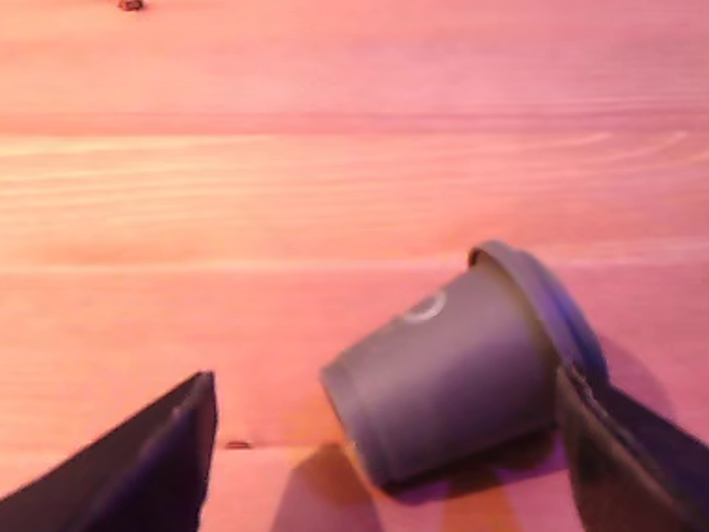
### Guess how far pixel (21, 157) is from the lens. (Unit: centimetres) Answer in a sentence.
The depth of pixel (21, 157) is 21.9 centimetres.

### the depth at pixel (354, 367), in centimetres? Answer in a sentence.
The camera is separated from pixel (354, 367) by 15.2 centimetres.

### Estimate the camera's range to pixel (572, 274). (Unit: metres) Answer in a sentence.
Looking through the camera, pixel (572, 274) is about 0.193 metres away.

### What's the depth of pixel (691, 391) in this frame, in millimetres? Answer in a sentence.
Pixel (691, 391) sits 171 millimetres from the camera.

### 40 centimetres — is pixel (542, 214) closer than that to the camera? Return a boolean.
True

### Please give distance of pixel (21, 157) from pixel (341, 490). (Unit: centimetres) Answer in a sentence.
Pixel (21, 157) and pixel (341, 490) are 12.6 centimetres apart.

